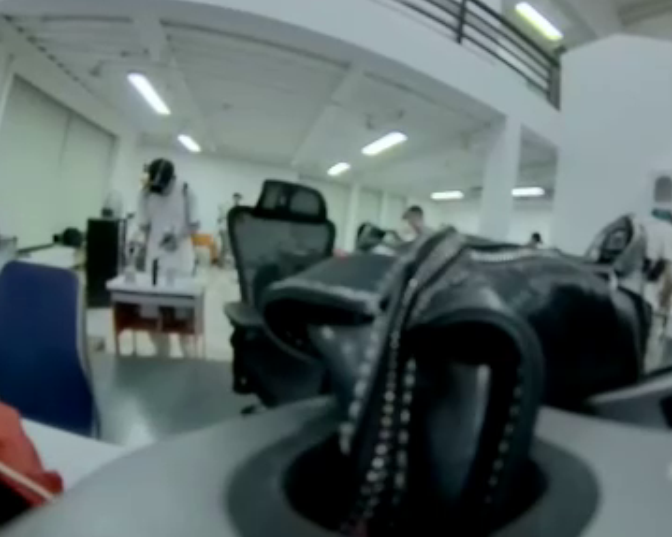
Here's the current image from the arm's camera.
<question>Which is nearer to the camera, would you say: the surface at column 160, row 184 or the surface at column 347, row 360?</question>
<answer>the surface at column 347, row 360</answer>
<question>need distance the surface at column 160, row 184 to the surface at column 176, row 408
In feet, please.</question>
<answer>about 4.3 feet</answer>
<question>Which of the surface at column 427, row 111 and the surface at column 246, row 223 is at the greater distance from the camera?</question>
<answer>the surface at column 427, row 111</answer>
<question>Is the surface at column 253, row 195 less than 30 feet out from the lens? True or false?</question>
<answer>true</answer>
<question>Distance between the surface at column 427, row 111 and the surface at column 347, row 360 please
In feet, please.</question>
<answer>about 11.3 feet</answer>
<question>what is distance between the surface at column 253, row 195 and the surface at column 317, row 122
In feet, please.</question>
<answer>about 6.0 feet</answer>
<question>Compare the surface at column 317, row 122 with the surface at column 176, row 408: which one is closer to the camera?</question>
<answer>the surface at column 176, row 408</answer>
